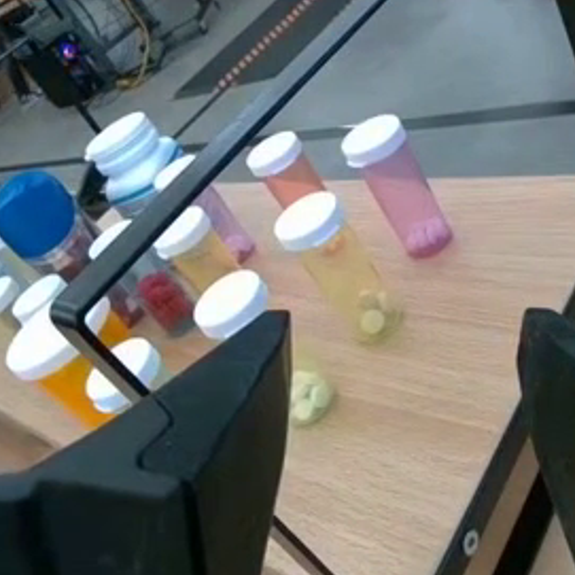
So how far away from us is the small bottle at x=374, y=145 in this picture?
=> Maybe 27.7 cm.
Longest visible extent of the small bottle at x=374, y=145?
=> My estimate is 6.5 cm.
